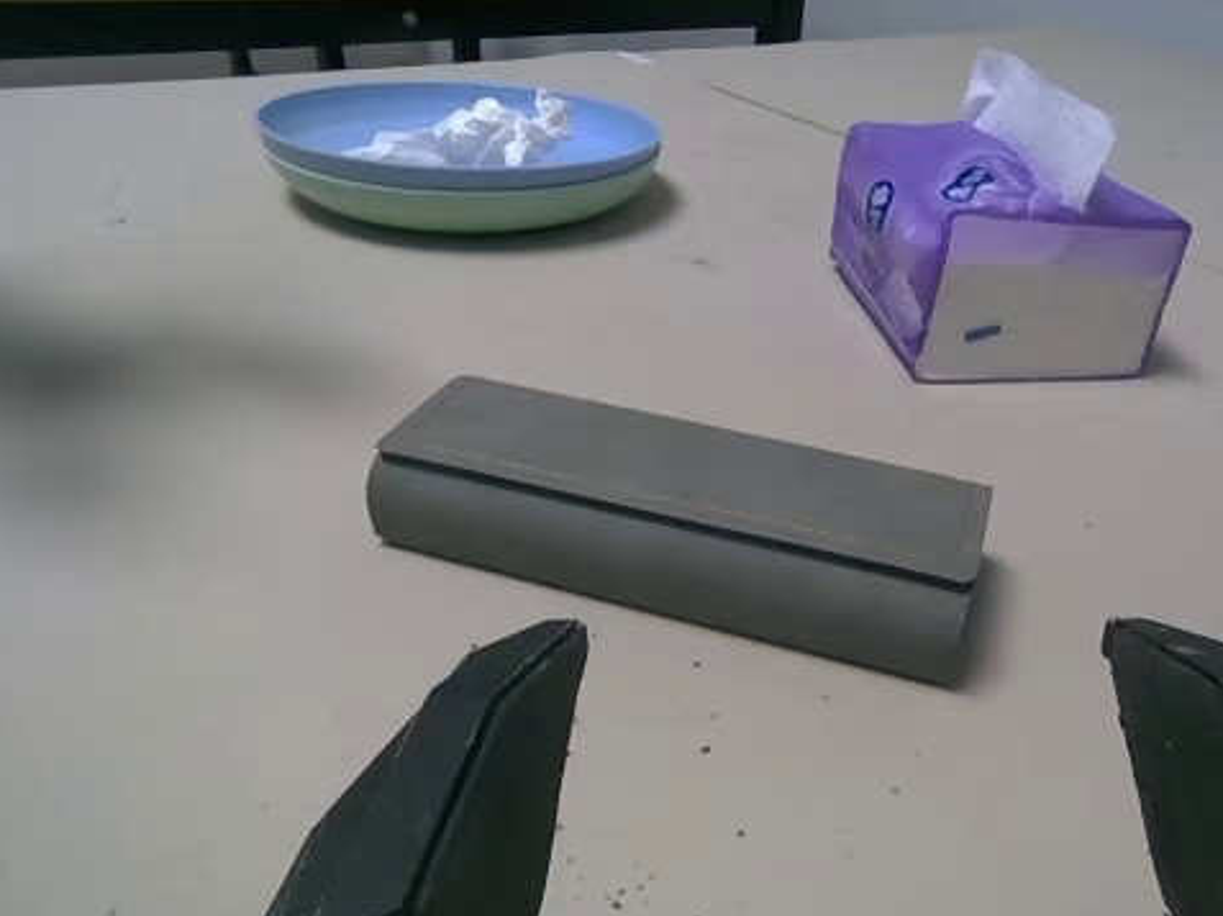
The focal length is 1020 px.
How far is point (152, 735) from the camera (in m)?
0.200
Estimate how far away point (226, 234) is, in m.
0.427
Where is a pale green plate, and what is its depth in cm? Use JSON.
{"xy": [367, 201], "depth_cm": 42.8}
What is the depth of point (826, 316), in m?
0.409
